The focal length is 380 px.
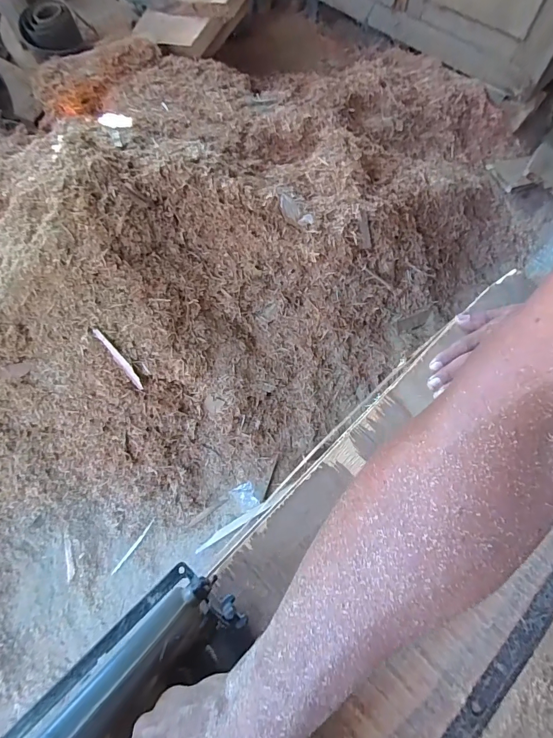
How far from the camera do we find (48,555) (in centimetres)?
86.2

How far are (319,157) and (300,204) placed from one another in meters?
0.165

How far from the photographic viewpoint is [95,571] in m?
0.855

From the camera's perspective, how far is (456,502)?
160 mm

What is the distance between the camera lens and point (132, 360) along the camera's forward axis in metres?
0.761

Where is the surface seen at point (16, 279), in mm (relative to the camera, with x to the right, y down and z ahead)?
(-490, -169, 707)

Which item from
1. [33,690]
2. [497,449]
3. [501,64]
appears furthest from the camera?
[501,64]

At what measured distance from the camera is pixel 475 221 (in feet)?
3.556

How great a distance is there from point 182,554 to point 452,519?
2.801ft

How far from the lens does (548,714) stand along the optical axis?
797 mm

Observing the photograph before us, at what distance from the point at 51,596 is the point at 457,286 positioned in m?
1.289

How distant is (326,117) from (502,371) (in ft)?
3.350

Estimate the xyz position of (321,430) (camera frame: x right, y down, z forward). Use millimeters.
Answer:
(112, 153, 925)

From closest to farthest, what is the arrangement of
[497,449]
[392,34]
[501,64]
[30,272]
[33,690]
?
1. [497,449]
2. [30,272]
3. [33,690]
4. [501,64]
5. [392,34]

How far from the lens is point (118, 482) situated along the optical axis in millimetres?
863

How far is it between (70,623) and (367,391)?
86.3 cm

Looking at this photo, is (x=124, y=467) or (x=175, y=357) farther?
(x=124, y=467)

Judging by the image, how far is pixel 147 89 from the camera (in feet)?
3.237

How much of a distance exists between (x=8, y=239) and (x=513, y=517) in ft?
2.885

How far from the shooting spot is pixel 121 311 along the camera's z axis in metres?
0.733

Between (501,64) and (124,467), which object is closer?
(124,467)

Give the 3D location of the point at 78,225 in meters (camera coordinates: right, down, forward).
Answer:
(-0.358, -0.259, 0.678)

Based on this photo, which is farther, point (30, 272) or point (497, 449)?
point (30, 272)
